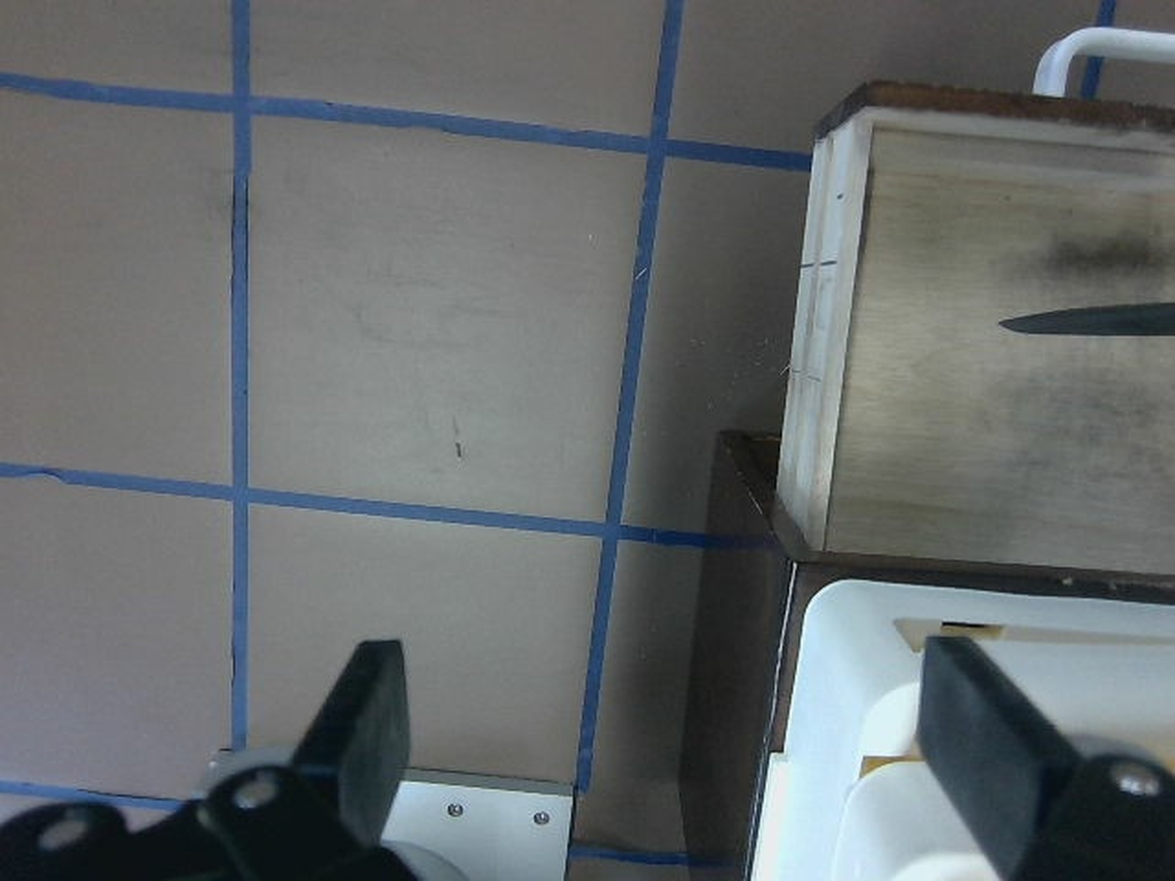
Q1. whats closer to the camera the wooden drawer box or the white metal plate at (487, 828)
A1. The wooden drawer box is nearer.

